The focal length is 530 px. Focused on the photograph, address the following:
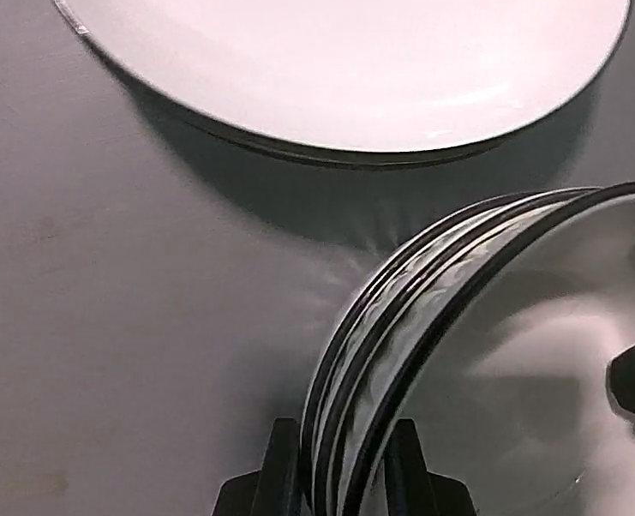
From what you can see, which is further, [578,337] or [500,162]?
[500,162]

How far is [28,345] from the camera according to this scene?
0.488ft

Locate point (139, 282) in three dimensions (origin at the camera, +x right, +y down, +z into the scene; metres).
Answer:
(-0.054, 0.007, 0.154)

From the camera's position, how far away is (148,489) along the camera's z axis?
0.506ft

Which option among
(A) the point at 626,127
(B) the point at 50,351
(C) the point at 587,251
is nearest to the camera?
(C) the point at 587,251

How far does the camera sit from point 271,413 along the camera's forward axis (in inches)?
6.30

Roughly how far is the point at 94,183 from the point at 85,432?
0.257 ft

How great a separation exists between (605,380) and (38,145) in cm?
18.6

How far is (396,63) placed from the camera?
15.6cm

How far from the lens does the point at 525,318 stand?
0.142 m

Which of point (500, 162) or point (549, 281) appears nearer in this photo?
point (549, 281)

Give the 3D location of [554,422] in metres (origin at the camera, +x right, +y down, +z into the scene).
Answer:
(0.072, 0.049, 0.144)

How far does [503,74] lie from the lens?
15.2 cm

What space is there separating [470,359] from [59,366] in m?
0.125

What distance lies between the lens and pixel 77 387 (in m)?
0.151

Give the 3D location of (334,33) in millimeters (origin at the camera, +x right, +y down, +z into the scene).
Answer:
(5, -70, 154)

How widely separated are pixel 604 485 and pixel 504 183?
4.05 inches

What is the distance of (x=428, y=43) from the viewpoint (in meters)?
0.158

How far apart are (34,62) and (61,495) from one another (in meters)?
0.143

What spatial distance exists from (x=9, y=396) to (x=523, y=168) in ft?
0.617

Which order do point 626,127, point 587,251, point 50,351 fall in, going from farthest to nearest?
point 626,127 > point 50,351 > point 587,251

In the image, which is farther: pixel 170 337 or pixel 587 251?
pixel 170 337

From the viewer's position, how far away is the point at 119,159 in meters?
0.153
